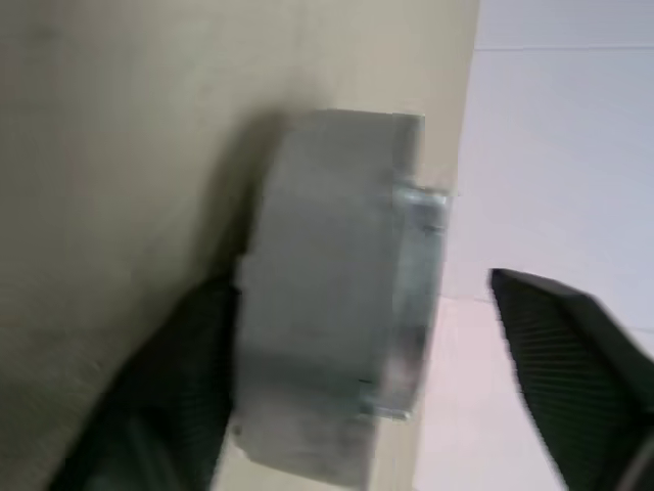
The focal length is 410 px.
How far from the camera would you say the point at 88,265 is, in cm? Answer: 6.6 centimeters
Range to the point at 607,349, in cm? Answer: 6.3 centimeters
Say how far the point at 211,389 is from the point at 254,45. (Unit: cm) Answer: 7.5 centimeters
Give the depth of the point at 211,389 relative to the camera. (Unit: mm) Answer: 66 millimeters
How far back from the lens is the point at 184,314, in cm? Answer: 7.1 centimeters
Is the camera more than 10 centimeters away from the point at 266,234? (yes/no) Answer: no
